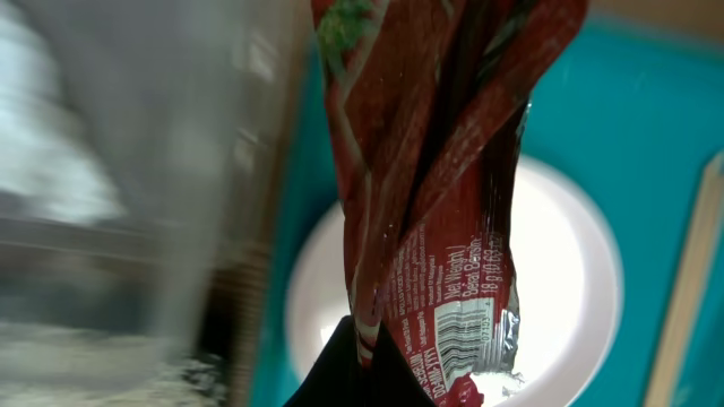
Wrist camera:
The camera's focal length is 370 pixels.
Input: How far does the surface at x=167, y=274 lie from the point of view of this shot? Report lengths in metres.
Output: 0.195 m
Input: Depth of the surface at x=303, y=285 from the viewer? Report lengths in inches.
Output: 7.5 in
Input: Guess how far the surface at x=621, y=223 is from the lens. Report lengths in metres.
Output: 0.209 m
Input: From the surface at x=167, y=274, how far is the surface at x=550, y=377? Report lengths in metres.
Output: 0.228 m
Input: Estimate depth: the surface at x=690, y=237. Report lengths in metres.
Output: 0.213 m
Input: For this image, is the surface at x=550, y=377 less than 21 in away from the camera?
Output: yes
